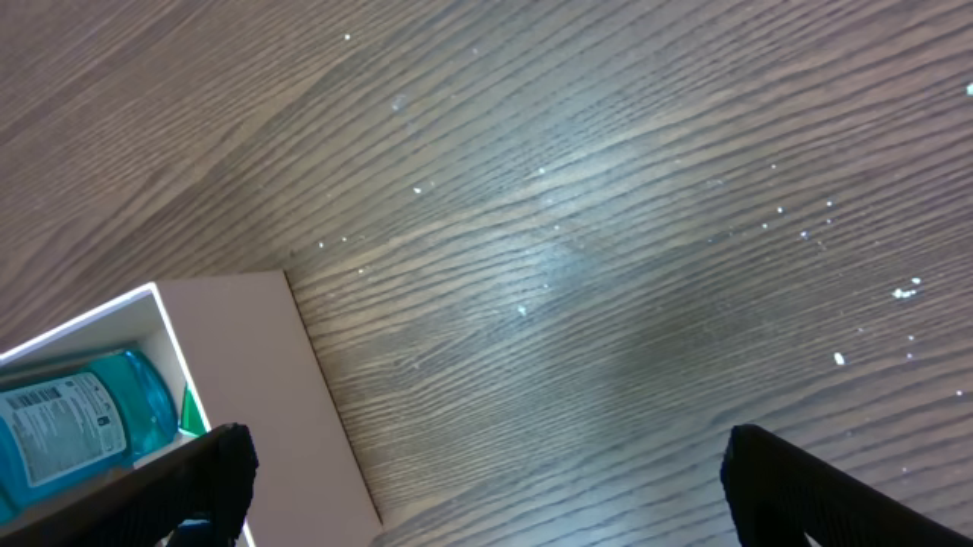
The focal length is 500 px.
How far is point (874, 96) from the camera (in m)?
0.249
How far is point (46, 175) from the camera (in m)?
0.383
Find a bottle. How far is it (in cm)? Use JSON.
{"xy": [85, 420], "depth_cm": 30.4}
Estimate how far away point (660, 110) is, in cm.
27.4
